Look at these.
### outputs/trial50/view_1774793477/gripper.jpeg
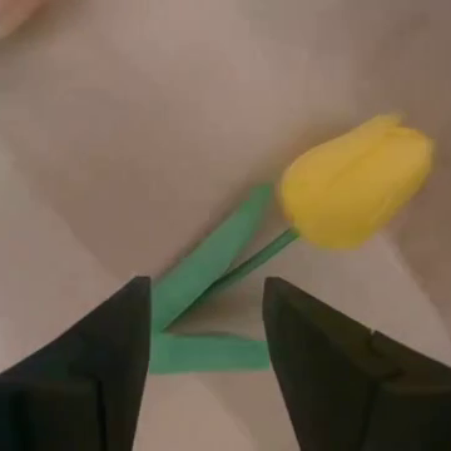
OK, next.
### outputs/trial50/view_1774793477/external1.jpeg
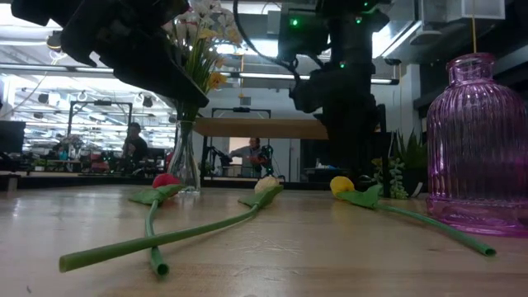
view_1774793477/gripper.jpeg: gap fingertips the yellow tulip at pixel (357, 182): 5.2 centimetres
